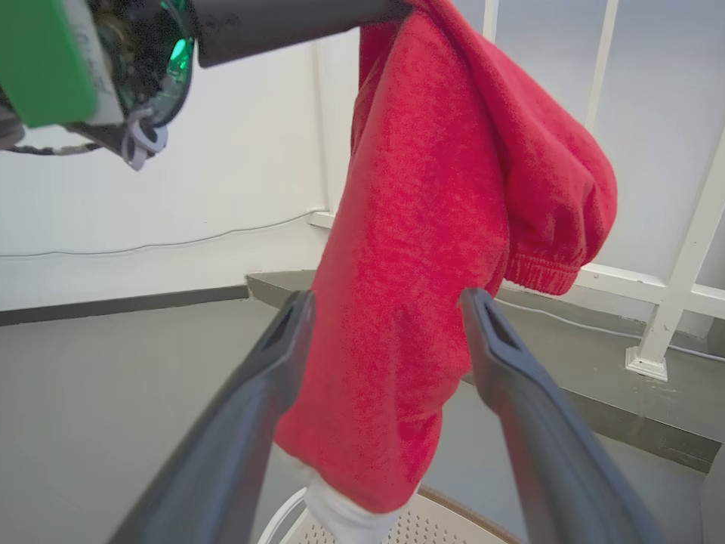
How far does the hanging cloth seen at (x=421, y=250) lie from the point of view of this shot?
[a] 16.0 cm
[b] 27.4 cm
a
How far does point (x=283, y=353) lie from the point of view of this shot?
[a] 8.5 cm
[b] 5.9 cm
a
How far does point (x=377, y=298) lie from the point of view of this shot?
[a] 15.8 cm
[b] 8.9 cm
a
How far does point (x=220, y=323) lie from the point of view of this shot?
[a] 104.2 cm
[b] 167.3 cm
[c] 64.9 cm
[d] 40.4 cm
a
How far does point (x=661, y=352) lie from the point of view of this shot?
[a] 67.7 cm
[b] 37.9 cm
a
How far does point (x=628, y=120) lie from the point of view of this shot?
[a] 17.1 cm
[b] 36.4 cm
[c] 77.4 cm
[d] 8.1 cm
c
